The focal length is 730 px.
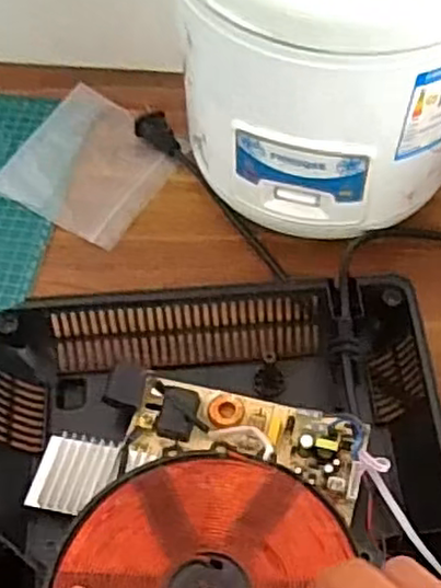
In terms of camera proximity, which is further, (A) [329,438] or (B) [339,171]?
(B) [339,171]

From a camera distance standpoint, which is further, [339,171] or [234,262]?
[234,262]

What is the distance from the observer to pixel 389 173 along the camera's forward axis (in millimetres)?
487

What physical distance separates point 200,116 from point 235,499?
0.27 m

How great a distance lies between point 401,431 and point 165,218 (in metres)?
0.25

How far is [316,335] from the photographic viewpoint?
19.42 inches

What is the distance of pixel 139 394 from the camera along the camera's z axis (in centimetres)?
45.7

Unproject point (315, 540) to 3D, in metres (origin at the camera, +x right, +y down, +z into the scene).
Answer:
(0.049, 0.128, 0.365)

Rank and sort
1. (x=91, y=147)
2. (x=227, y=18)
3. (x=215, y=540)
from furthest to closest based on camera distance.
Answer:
(x=91, y=147), (x=227, y=18), (x=215, y=540)

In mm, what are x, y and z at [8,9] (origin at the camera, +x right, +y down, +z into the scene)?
(-182, -244, 687)

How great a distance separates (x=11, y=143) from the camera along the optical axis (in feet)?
2.09

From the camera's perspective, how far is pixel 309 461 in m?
0.43

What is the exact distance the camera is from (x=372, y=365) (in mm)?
479

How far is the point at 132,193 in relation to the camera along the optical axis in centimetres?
59.8

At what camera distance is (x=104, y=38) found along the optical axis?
685 mm

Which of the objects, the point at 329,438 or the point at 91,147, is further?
the point at 91,147

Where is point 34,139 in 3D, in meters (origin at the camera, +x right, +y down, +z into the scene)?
(-0.148, -0.122, 0.623)

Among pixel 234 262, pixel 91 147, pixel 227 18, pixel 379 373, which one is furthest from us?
pixel 91 147

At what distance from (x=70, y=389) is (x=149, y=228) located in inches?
5.89

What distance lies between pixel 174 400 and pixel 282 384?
75 mm

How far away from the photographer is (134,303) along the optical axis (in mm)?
497

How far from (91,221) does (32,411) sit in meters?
0.17

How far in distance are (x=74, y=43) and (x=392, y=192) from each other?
0.34 meters
